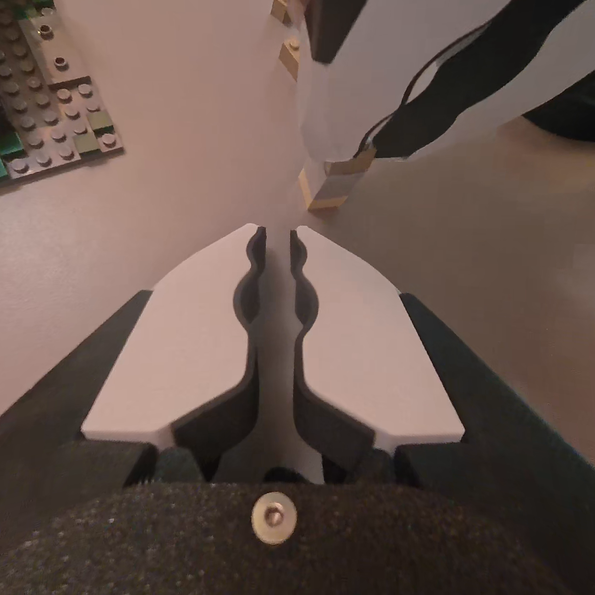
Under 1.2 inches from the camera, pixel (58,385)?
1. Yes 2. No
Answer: 2
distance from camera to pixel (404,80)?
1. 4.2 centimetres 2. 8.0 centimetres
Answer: 2
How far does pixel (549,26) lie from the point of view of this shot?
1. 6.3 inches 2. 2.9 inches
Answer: 2
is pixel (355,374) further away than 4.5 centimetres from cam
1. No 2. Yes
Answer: 2
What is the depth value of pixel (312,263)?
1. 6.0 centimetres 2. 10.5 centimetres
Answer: 2
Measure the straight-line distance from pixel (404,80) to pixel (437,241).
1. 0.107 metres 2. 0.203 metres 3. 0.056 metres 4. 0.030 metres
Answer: 1
